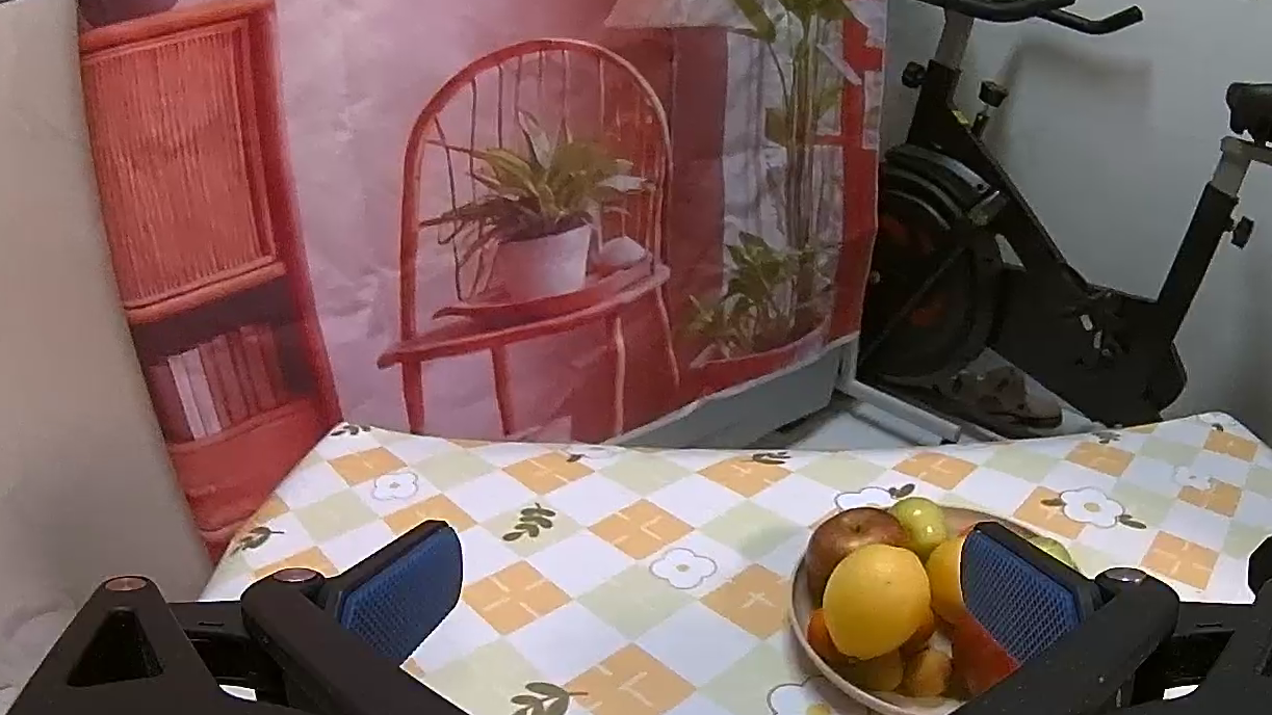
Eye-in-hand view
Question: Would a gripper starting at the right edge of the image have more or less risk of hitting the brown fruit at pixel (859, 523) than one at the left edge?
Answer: more

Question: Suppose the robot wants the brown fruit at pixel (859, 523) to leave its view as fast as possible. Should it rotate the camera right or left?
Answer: left

